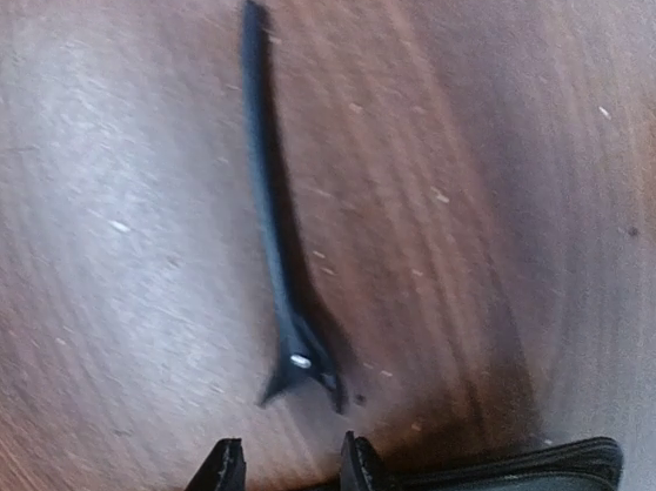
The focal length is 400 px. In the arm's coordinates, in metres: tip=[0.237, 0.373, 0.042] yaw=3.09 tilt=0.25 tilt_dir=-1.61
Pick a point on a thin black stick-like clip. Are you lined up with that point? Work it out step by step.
Thin black stick-like clip: pixel (305, 357)
Where the gripper would land: (291, 399)
Error right in the image ≈ 0.004 m
Error up in the image ≈ 0.015 m
Image right, in the arm's axes = (cos(yaw), sin(yaw)) = (cos(3.09), sin(3.09)) = (-0.999, 0.052)
Image up, in the arm's axes = (-sin(yaw), cos(yaw)) = (-0.052, -0.999)
Move = error right × image right + error up × image up = 0.004 × (-0.999, 0.052) + 0.015 × (-0.052, -0.999) = (-0.005, -0.015) m
New position = tip + move = (0.237, 0.373) + (-0.005, -0.015) = (0.232, 0.358) m
Distance to move = √((-0.005)² + (-0.015)²) = 0.016 m
Lined up (within 0.02 m)? 0.016 < 0.02, so yes
